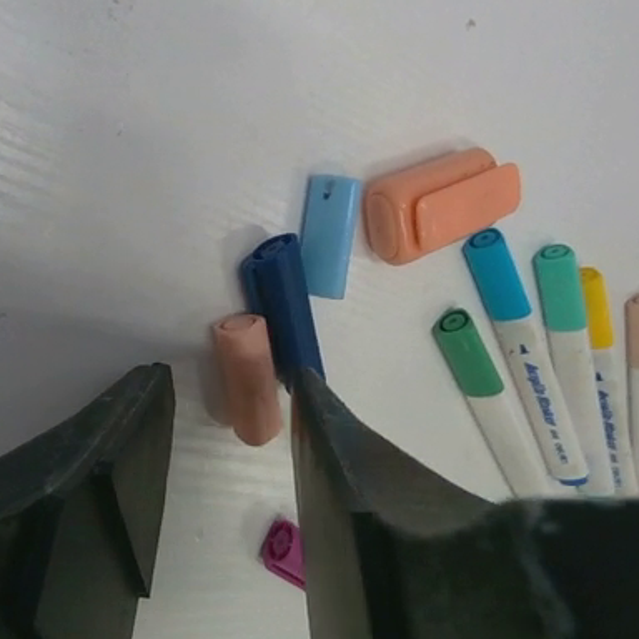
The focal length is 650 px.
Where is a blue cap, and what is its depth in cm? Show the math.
Pixel: (490, 258)
Opposite edges: (476, 285), (516, 269)
Size in the image = √((516 − 476)² + (285 − 269)²) = 43 px
Physical size ≈ 1.3 cm
Depth = focal length × physical size ÷ size in the image = 650 × 1.3 ÷ 43 = 19.7 cm
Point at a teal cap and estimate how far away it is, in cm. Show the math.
Pixel: (556, 262)
Opposite edges: (540, 292), (579, 285)
Size in the image = √((579 − 540)² + (292 − 285)²) = 40 px
Physical size ≈ 1.3 cm
Depth = focal length × physical size ÷ size in the image = 650 × 1.3 ÷ 40 = 21.1 cm
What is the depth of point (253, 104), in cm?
15.0
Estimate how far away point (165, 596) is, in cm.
16.7
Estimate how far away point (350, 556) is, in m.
0.062
